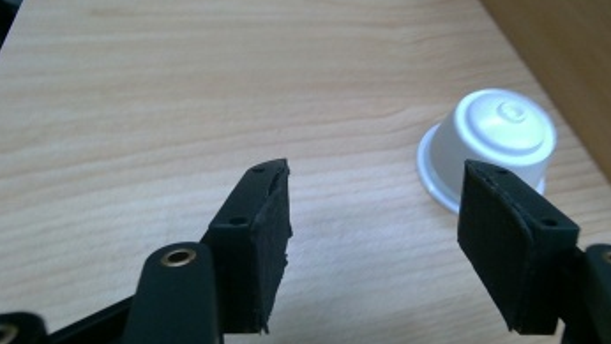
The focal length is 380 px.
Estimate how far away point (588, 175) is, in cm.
16.9
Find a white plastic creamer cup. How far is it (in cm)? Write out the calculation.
Pixel: (497, 131)
Endpoints: (416, 163), (554, 131)
Size in the image = √((554 − 416)² + (163 − 131)²) = 142 px
True size ≈ 5.3 cm
Distance = focal length × true size ÷ size in the image = 380 × 5.3 ÷ 142 = 14.2 cm
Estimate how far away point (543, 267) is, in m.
0.070
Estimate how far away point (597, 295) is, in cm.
5.9
